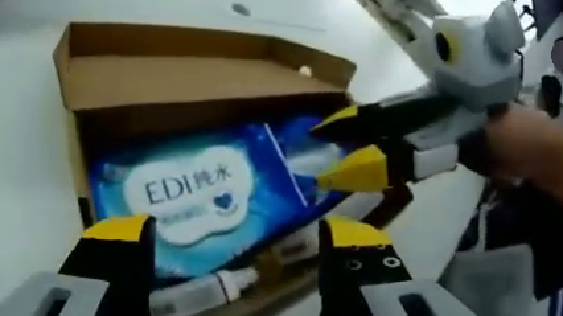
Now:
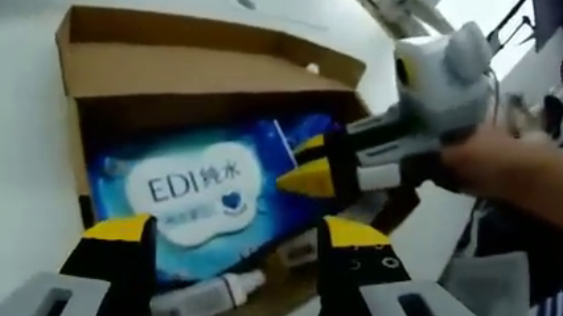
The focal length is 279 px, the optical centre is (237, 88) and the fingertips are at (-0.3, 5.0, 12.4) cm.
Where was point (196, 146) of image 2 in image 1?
[190, 150]
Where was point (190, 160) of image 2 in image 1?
[184, 164]
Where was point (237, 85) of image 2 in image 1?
[229, 91]
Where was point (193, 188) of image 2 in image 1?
[187, 191]
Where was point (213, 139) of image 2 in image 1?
[206, 144]
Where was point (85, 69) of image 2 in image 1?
[83, 82]
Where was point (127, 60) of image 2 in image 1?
[124, 72]
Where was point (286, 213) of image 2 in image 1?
[277, 213]
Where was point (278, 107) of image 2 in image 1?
[268, 111]
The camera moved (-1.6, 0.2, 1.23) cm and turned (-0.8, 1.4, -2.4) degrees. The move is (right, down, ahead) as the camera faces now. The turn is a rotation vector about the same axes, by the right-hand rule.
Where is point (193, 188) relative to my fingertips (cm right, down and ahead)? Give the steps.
In image 1: (187, 191)
Lens distortion: too large to triangulate
Depth ≈ 20.1 cm
Right of the camera ≈ -3.4 cm
Down from the camera ≈ 7.7 cm
From the fingertips = (right, down, depth) − fingertips = (-3.4, 7.7, 20.1) − (-0.3, 5.0, 12.4) = (-3.1, 2.7, 7.7) cm
Between the fingers? no
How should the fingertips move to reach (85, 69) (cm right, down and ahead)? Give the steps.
In image 1: (83, 82)
Lens distortion: too large to triangulate
Depth ≈ 19.2 cm
Right of the camera ≈ -11.8 cm
Down from the camera ≈ -1.5 cm
From the fingertips = (right, down, depth) − fingertips = (-11.8, -1.5, 19.2) − (-0.3, 5.0, 12.4) = (-11.5, -6.5, 6.8) cm
Between the fingers? no
